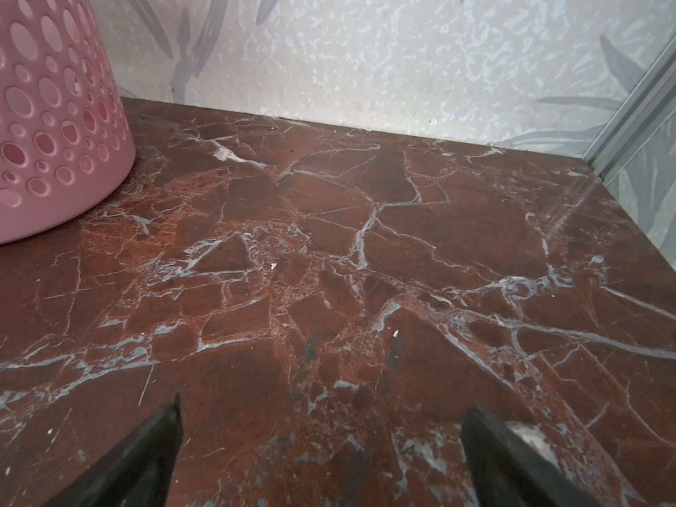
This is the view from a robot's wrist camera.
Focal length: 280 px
Operator: How far is the point at x=626, y=156 located from the point at x=141, y=117? (in centimetres) Just the number.
Robot: 61.3
Operator: Which of these two is further from the camera: the point at x=83, y=439, the point at x=141, y=117?
Robot: point at x=141, y=117
Operator: Checking: how far is the point at x=375, y=240 from my camera right now? (in centimetres) Just the number.
Robot: 25.3
